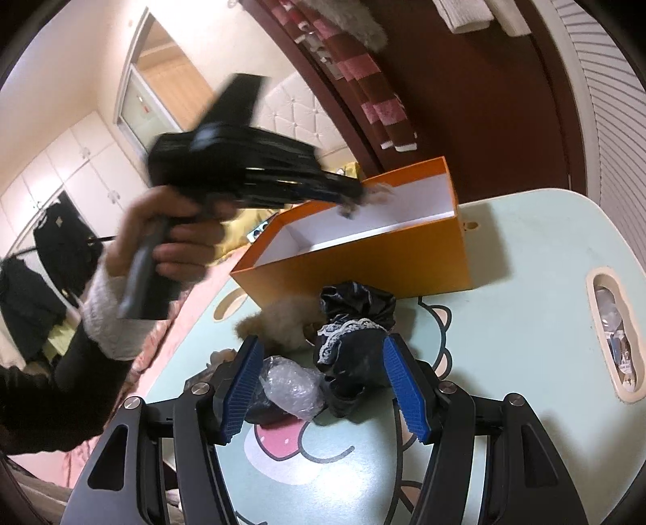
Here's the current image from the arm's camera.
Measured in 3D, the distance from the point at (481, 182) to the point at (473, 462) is 0.84 m.
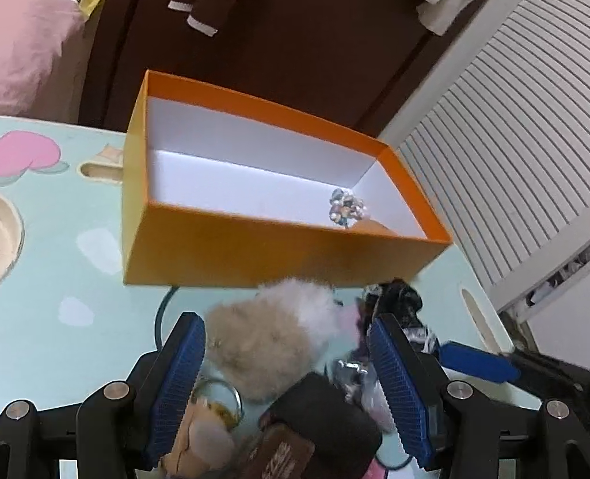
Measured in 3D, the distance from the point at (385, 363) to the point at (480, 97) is 0.85 m.
